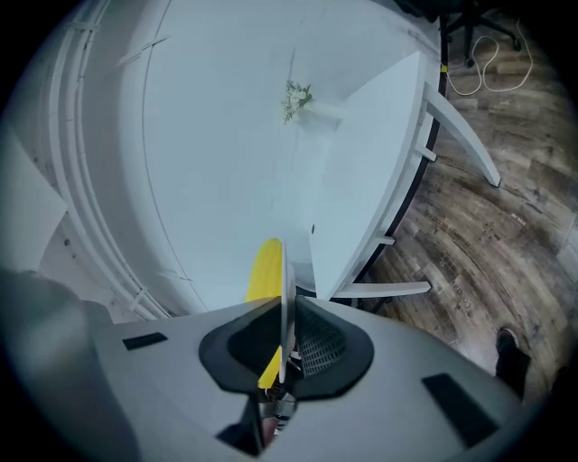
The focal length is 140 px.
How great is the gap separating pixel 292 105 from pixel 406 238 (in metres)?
1.25

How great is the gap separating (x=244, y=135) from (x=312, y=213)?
0.69 meters

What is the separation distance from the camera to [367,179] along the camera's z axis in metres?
0.35

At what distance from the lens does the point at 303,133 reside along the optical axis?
0.71 m

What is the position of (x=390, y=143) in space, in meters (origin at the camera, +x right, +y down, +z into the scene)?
(0.241, -0.205, 0.250)

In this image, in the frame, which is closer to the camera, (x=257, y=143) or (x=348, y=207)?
(x=348, y=207)

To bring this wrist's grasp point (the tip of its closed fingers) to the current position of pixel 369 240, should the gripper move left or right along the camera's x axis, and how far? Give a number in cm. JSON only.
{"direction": "right", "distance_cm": 23.9}

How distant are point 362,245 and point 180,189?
126.5 centimetres

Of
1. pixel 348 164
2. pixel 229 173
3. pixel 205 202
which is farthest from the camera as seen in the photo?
pixel 205 202

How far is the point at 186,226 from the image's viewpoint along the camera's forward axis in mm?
1090

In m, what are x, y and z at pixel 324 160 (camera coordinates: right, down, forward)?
(0.220, -0.437, 0.791)

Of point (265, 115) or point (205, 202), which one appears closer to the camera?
point (265, 115)

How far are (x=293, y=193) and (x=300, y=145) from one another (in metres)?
0.31

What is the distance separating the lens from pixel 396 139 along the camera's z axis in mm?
230

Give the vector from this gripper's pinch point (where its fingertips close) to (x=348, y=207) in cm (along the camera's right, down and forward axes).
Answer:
(21.6, -13.3, 35.5)

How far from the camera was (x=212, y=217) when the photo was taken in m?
1.03

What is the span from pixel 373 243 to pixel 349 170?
37.60 inches

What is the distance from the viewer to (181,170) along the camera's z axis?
812mm

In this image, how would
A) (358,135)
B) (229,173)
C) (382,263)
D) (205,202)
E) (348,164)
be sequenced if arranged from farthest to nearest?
1. (382,263)
2. (205,202)
3. (229,173)
4. (348,164)
5. (358,135)

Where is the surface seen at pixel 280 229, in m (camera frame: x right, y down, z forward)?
(-0.074, 0.001, 1.089)

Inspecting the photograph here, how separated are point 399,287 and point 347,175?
2.247 feet

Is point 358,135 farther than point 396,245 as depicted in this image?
No

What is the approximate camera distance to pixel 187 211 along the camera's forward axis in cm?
100.7

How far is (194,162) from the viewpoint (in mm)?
791

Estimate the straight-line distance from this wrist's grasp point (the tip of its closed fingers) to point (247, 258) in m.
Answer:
1.26

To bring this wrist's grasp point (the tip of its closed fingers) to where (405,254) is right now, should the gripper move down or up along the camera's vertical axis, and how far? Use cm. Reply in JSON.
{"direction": "down", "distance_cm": 15.1}

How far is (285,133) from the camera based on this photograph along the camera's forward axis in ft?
2.33
